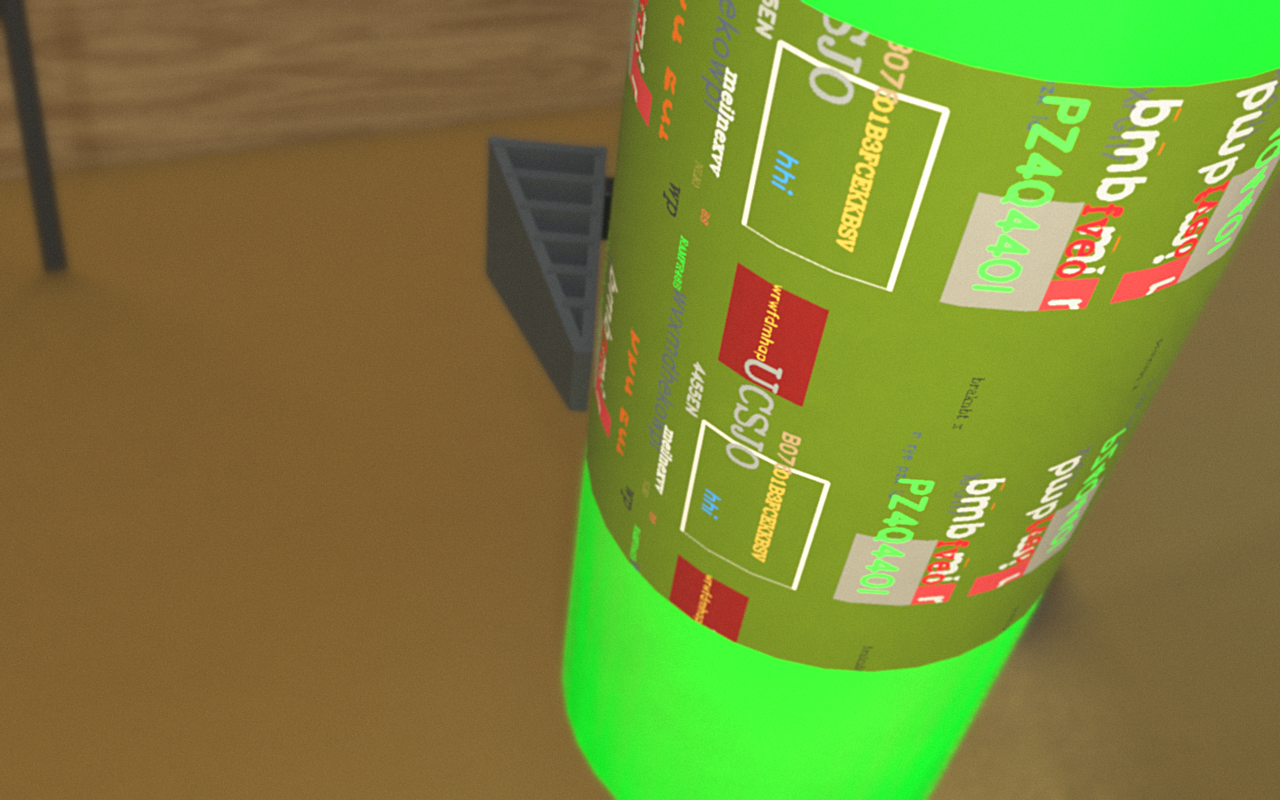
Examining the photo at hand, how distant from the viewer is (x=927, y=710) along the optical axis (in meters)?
0.247

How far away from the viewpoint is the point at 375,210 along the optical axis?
6.810 feet

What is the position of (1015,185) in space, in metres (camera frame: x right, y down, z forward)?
(0.041, -0.023, 0.154)

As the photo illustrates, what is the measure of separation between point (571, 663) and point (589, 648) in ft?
0.067

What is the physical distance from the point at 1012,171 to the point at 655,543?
97mm

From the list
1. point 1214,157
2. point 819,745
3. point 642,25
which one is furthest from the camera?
point 819,745

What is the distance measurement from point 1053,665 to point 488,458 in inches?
16.02

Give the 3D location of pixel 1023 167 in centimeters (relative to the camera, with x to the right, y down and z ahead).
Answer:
(4.1, -2.5, 15.2)

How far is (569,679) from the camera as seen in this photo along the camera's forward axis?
0.978ft

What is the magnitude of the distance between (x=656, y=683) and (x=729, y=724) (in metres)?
0.015

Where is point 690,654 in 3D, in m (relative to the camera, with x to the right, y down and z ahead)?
(0.009, 0.043, 0.241)

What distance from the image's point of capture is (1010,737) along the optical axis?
0.512 m

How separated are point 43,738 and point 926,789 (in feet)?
1.299

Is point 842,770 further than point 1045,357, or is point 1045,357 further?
point 842,770

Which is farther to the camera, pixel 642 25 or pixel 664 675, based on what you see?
pixel 664 675

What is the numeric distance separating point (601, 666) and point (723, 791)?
3.3 centimetres

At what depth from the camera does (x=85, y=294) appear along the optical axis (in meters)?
1.523

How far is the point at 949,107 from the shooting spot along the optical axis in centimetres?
14.8

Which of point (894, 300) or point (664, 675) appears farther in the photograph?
point (664, 675)

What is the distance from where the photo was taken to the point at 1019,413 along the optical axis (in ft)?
0.601

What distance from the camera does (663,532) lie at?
22.5cm

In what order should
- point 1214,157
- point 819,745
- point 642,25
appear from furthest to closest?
point 819,745, point 642,25, point 1214,157

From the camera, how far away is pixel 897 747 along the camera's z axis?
255mm
